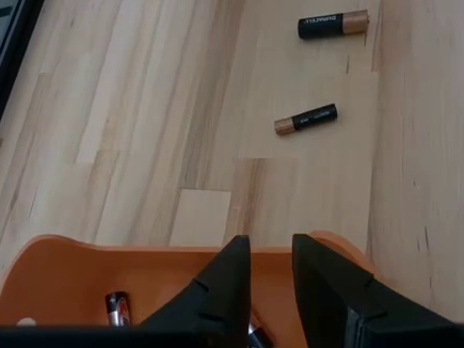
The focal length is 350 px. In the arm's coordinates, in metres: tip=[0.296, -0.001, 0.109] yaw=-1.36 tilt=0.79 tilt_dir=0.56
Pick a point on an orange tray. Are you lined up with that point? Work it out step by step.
Orange tray: at (67, 271)
Where the gripper would land if lowered straight down: (314, 288)
Offset right in the image ≈ -0.146 m
Offset up in the image ≈ 0.011 m
Image right, in the arm's axes = (cos(yaw), sin(yaw)) = (cos(-1.36), sin(-1.36)) = (0.209, -0.978)
Image up, in the arm's axes = (-sin(yaw), cos(yaw)) = (0.978, 0.209)
Move = offset right × image right + offset up × image up = -0.146 × (0.209, -0.978) + 0.011 × (0.978, 0.209) = (-0.020, 0.145) m
Target = tip + move = (0.296, -0.001) + (-0.020, 0.145) = (0.276, 0.144) m
Length of the move = √((-0.020)² + 0.145²) = 0.146 m
Lined up (within 0.02 m)? 0.146 ≥ 0.02, so no
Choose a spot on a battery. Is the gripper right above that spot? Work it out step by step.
Battery: at (117, 298)
Where the gripper would land if lowered straight down: (314, 288)
Offset right in the image ≈ -0.134 m
Offset up in the image ≈ -0.002 m
Image right, in the arm's axes = (cos(yaw), sin(yaw)) = (cos(-1.36), sin(-1.36)) = (0.209, -0.978)
Image up, in the arm's axes = (-sin(yaw), cos(yaw)) = (0.978, 0.209)
Move = offset right × image right + offset up × image up = -0.134 × (0.209, -0.978) + (-0.002) × (0.978, 0.209) = (-0.030, 0.131) m
Target = tip + move = (0.296, -0.001) + (-0.030, 0.131) = (0.266, 0.130) m
Length of the move = √((-0.030)² + 0.131²) = 0.134 m
Lined up (within 0.02 m)? 0.134 ≥ 0.02, so no
